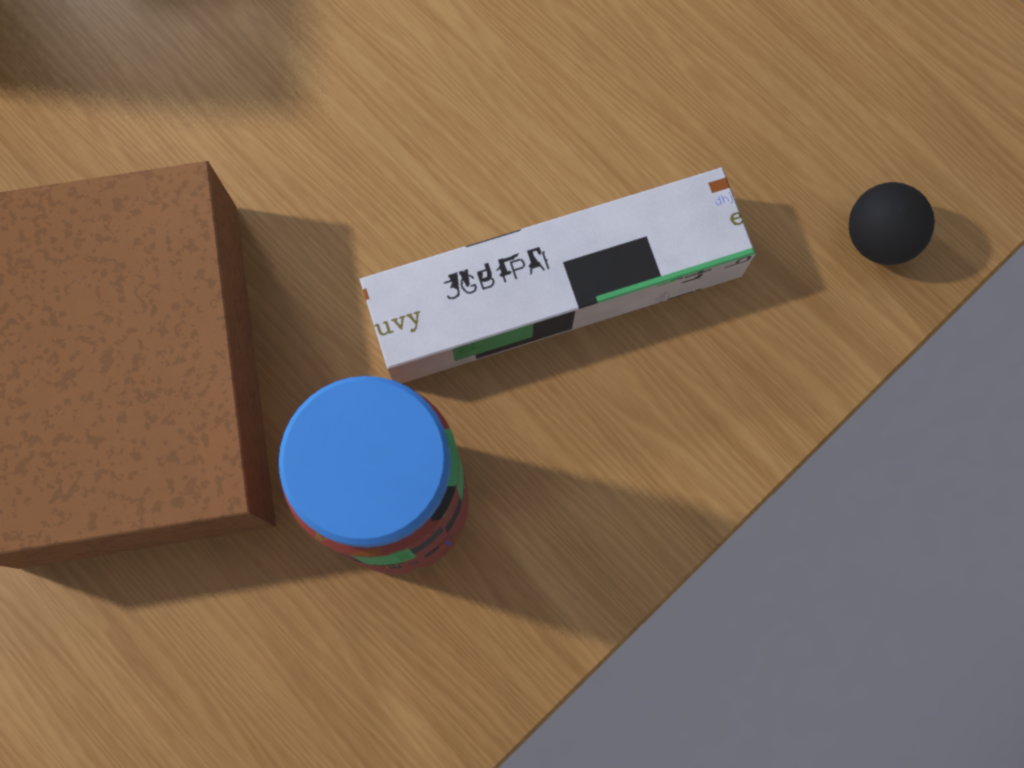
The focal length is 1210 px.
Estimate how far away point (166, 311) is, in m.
0.533
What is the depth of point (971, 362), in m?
1.311
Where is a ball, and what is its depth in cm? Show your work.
Pixel: (891, 223)
Opposite edges: (861, 253), (921, 193)
Apparent size = √((921 - 861)² + (253 - 193)²) = 85 px
True size ≈ 3.9 cm
Depth = focal length × true size / apparent size = 1210 × 3.9 / 85 = 55.5 cm
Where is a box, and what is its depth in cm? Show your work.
Pixel: (557, 275)
Opposite edges: (376, 332), (742, 219)
Apparent size = √((742 - 376)² + (332 - 219)²) = 383 px
True size ≈ 17.9 cm
Depth = focal length × true size / apparent size = 1210 × 17.9 / 383 = 56.6 cm
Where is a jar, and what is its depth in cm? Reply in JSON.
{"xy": [375, 474], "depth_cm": 43.9}
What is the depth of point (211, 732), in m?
0.553
